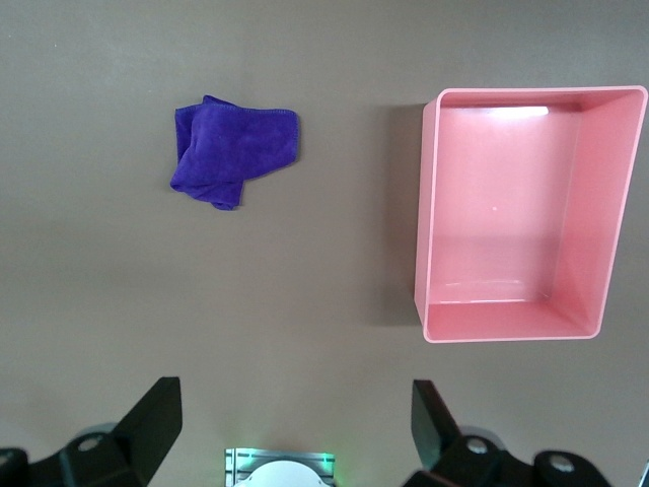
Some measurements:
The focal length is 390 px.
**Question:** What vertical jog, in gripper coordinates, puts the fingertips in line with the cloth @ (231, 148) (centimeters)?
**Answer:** 14.5 up

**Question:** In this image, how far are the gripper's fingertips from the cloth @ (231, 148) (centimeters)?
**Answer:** 41.8

